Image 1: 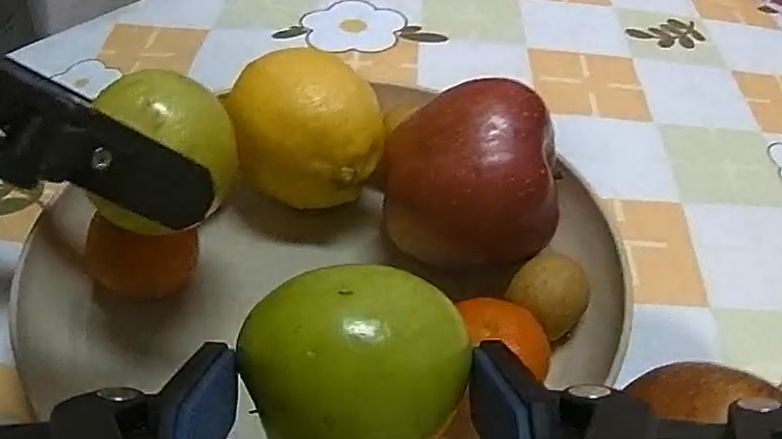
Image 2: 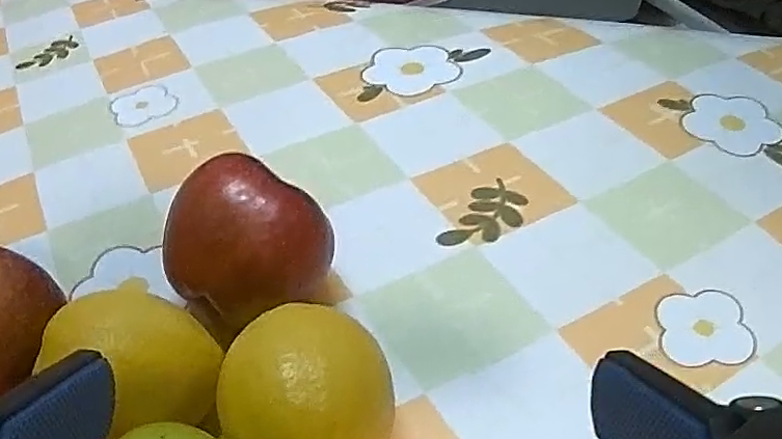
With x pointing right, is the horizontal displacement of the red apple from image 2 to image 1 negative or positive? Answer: positive
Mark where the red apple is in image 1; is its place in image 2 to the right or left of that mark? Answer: left
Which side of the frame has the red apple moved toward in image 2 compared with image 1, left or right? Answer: left
